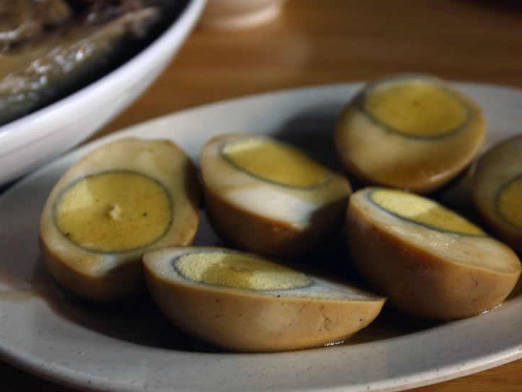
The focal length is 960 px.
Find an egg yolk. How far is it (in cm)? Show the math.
Location: (238, 271)
Opposite edges: (173, 263), (311, 281)
Apparent size = sqrt((311 - 173)^2 + (281 - 263)^2) = 139 px
Physical size: about 3.2 cm
Depth = focal length * physical size / apparent size = 960 * 3.2 / 139 = 22.1 cm
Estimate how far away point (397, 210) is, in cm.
23.9
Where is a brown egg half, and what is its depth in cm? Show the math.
Location: (254, 301)
Opposite edges: (147, 281), (371, 320)
Apparent size = sqrt((371 - 147)^2 + (320 - 281)^2) = 227 px
Physical size: about 5.0 cm
Depth = focal length * physical size / apparent size = 960 * 5.0 / 227 = 21.1 cm
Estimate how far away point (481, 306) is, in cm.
22.3
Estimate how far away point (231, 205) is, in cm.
24.0
